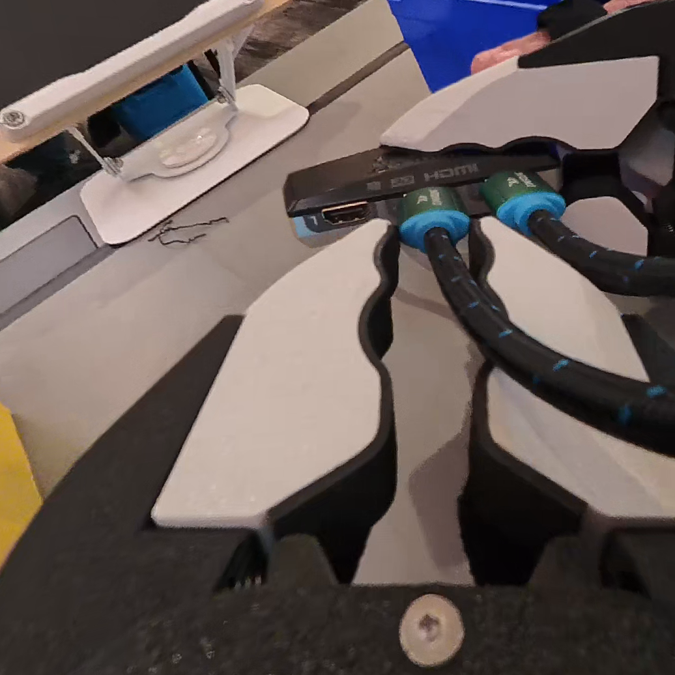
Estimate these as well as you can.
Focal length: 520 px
Of the surface at x=222, y=538 and the surface at x=263, y=7, nearest the camera position is the surface at x=222, y=538.
The distance between the camera and the surface at x=273, y=468 comes out to 0.074 m.
The z-distance from the camera to the surface at x=184, y=384 is 0.088 m.
Of the surface at x=485, y=536 and the surface at x=65, y=304, the camera is closer to the surface at x=485, y=536.
